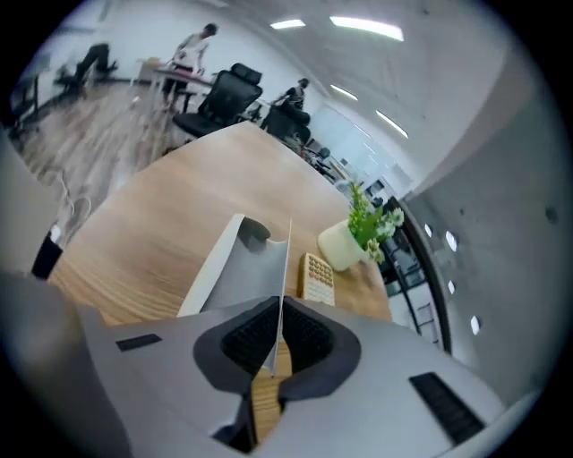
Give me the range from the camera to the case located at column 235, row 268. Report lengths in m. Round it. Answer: around 0.15 metres
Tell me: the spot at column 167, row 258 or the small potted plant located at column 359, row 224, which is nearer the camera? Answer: the spot at column 167, row 258
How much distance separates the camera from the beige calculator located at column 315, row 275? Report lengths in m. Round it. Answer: around 0.20 metres
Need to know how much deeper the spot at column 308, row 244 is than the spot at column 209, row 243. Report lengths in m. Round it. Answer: around 0.12 metres
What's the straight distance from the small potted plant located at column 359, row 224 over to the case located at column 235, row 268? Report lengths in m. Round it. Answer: around 0.21 metres
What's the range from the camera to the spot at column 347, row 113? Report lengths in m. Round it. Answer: around 3.94 metres
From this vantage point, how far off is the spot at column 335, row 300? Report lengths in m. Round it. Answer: around 0.23 metres
